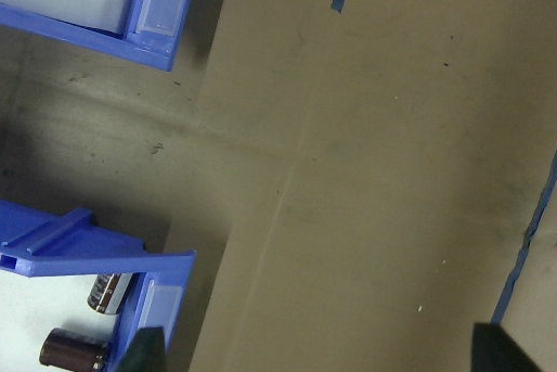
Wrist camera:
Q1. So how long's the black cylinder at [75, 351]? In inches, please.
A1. About 2.1 inches.

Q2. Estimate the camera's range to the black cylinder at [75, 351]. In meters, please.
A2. It's about 0.422 meters away.

